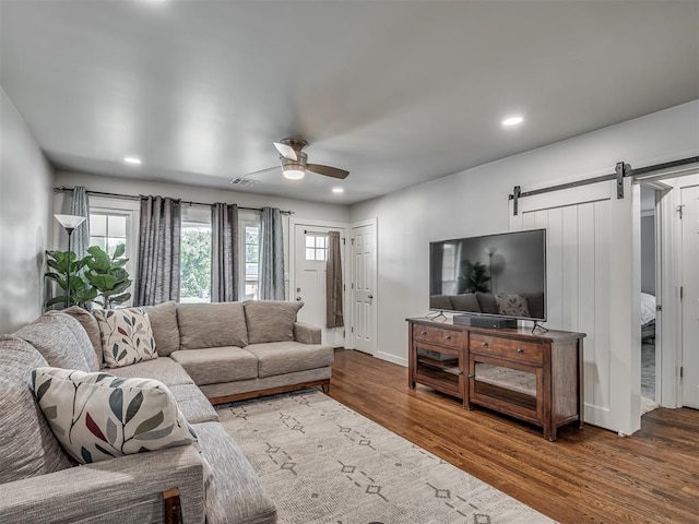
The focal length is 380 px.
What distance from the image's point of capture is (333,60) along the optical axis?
2.16 m

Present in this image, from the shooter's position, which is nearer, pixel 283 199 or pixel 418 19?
pixel 418 19

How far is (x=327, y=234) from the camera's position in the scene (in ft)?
20.9

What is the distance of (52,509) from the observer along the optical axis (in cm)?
100

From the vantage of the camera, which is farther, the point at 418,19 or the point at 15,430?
the point at 418,19

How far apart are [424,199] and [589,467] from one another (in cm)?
339

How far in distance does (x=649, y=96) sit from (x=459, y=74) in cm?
140

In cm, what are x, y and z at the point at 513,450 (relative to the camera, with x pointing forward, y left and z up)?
(272, -119, -136)

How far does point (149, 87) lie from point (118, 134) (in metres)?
1.08

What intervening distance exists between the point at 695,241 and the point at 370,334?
4.02 m

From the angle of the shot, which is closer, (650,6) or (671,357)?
(650,6)

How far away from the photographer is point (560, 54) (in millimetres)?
2086

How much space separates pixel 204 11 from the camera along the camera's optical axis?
1731 mm

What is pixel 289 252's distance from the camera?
19.6 ft

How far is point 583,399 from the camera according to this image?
125 inches

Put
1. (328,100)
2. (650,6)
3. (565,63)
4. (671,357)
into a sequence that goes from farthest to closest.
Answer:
(671,357) > (328,100) > (565,63) > (650,6)

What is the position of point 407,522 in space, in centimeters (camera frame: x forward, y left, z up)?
(193, -30, -133)

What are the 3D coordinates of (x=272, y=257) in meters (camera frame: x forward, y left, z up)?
(5.60, 1.14, 0.07)

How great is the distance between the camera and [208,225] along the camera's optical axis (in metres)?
5.32

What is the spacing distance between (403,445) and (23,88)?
11.7 ft

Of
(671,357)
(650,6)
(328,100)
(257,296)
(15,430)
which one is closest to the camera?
(15,430)

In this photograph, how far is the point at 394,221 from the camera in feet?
18.1

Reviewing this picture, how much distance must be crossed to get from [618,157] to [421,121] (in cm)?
162
